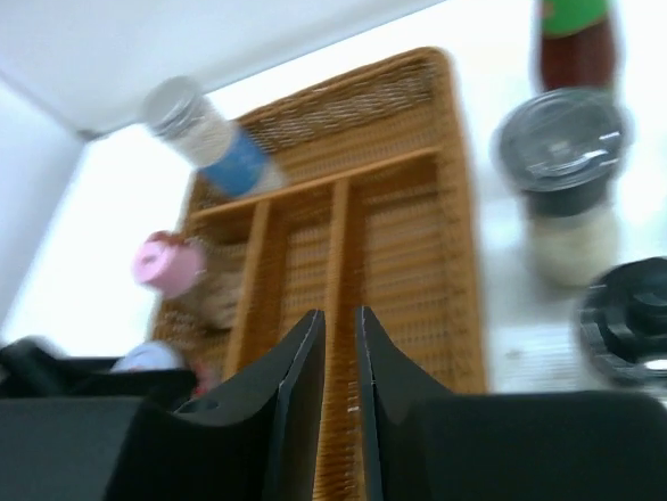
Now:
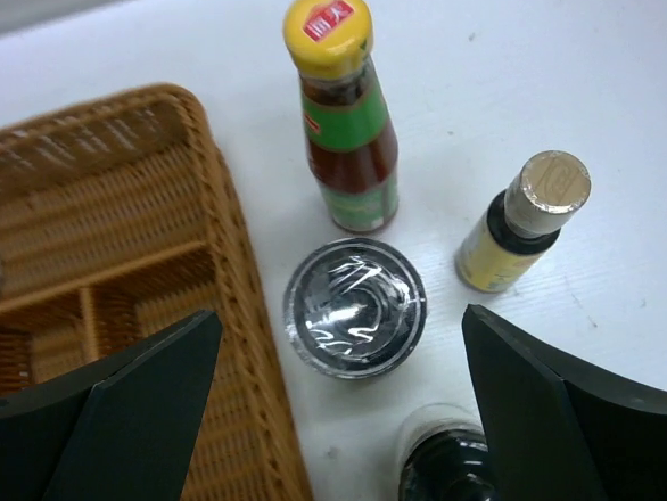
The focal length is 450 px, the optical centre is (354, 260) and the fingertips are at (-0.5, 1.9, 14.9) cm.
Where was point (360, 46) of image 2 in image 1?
out of view
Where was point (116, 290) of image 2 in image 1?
[359, 199]
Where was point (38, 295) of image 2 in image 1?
[309, 183]
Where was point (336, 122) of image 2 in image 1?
out of view
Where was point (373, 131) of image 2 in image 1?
[598, 13]
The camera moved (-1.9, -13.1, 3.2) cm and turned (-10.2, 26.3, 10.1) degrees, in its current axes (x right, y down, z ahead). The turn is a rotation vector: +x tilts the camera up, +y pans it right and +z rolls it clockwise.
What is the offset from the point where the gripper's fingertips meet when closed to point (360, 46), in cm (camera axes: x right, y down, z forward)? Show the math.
Same point in image 1: out of view, so can't triangulate
Depth ≈ 16.1 cm
Right of the camera = (x - centre x) × depth / focal length = (360 - 354) × 16.1 / 450 = 0.2 cm
Down from the camera = (y - centre y) × depth / focal length = (46 - 260) × 16.1 / 450 = -7.7 cm
Offset = (right, down, depth) - fingertips = (0.2, -7.7, 16.1) - (-0.5, 1.9, 14.9) = (0.7, -9.6, 1.2) cm
Between the fingers? no
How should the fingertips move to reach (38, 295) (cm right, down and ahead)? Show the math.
Same point in image 1: (309, 183)
Lens distortion: small
With the camera's turn undone = (309, 183) rotated by (10.2, -26.3, -10.1) degrees = (38, 106)
Parallax in y = 106 - 295 = -189 px
Pixels from centre = 106 - 260 = -154 px
Depth = (focal length × move down - pixels from centre × move ahead) / parallax = (450 × (-13.1) - (-154) × 3.2) / (-189) = (-5895 - (-492.8)) / (-189) = -5402.2 / (-189) = 28.6 cm
Right of the camera ≈ -20.5 cm
Down from the camera ≈ 2.3 cm
Offset = (right, down, depth) - fingertips = (-20.5, 2.3, 28.6) - (-0.5, 1.9, 14.9) = (-20.0, 0.4, 13.7) cm
Between the fingers? no
